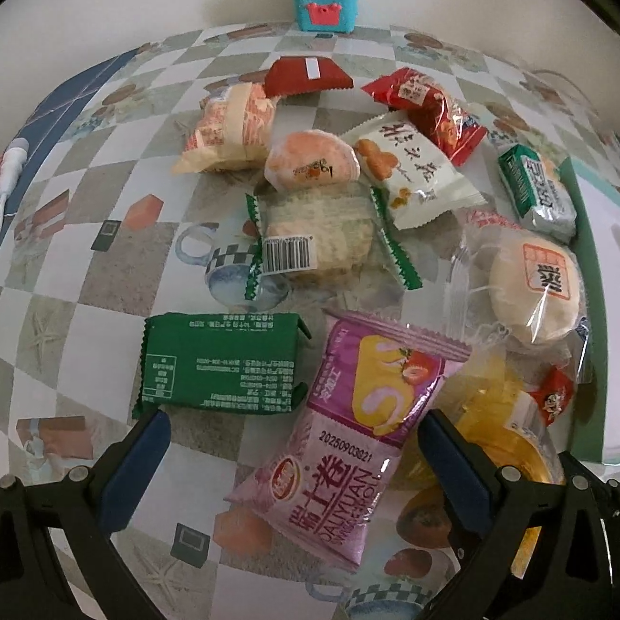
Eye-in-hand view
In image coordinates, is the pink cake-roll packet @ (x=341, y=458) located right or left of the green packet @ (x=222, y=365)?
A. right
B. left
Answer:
A. right
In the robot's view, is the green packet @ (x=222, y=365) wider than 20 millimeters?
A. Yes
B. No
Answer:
A. Yes
